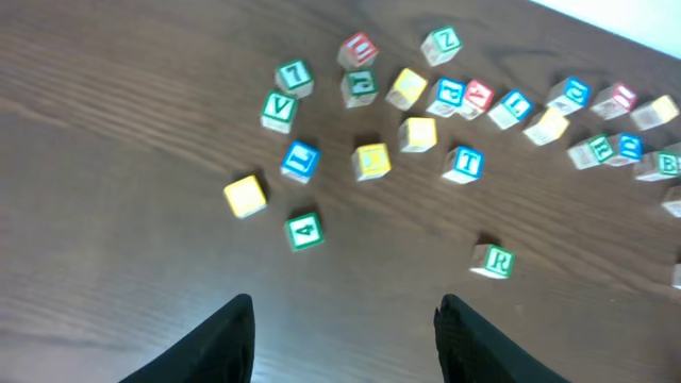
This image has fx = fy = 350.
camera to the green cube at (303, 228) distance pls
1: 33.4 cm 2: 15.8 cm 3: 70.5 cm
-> 1
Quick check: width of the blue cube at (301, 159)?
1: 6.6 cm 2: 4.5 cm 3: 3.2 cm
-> 3
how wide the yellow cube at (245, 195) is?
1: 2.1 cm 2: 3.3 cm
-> 2
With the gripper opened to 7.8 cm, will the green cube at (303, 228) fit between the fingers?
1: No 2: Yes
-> 2
